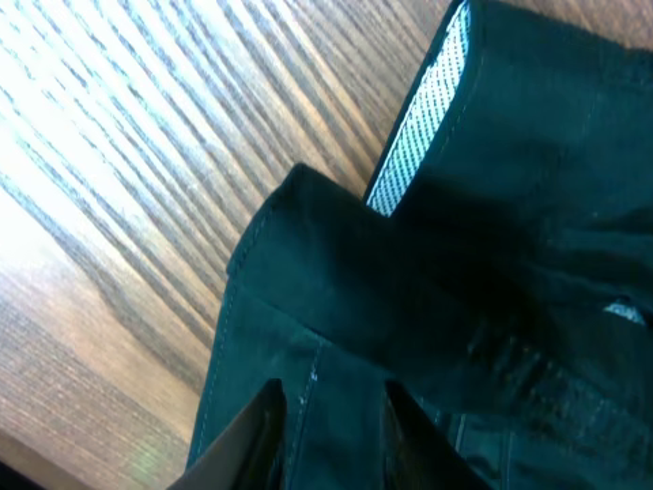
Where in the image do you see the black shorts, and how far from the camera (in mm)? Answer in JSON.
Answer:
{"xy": [554, 272], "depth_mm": 144}

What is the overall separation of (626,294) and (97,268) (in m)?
0.188

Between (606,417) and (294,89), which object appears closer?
(294,89)

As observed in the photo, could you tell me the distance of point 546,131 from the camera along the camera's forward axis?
0.396 feet

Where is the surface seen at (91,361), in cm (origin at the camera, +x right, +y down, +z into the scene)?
(-9.7, 4.8, 18.3)

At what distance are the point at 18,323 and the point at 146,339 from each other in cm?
5.1

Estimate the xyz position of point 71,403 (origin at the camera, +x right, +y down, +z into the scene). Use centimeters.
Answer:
(-11.1, 6.9, 19.4)

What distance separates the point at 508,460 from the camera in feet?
0.581

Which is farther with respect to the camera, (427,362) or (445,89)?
(427,362)

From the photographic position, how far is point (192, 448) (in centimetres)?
19.9

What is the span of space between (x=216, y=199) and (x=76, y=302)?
0.073 m

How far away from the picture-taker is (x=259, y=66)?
0.132 m

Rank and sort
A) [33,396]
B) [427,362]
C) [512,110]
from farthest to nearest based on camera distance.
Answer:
[33,396], [427,362], [512,110]

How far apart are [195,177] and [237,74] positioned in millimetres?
36

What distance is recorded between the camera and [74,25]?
0.426 feet

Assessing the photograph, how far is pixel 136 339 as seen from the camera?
17.7cm

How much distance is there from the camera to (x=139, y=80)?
0.135 metres

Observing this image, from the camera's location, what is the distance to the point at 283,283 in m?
0.141
